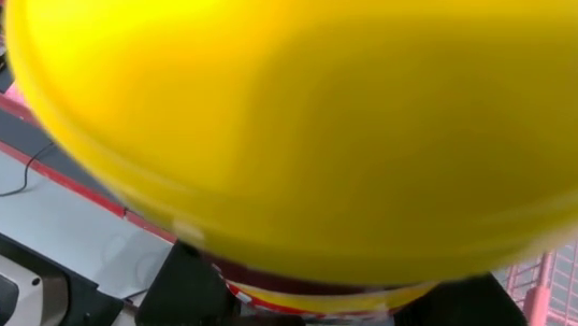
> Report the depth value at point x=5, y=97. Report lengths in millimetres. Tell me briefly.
Measured from the camera, point x=5, y=97 is 841 millimetres away.
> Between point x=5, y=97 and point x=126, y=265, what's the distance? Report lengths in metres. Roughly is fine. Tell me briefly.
The straight-line distance between point x=5, y=97 and point x=126, y=265 is 0.60 metres.
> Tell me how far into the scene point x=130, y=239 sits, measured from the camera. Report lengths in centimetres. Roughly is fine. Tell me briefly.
The distance from the camera to point x=130, y=239 is 117 centimetres.
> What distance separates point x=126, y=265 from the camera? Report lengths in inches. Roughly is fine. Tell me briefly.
From the viewpoint of this photo, point x=126, y=265 is 45 inches away.
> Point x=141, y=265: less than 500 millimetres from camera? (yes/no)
no
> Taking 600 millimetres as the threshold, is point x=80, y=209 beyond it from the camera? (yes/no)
yes
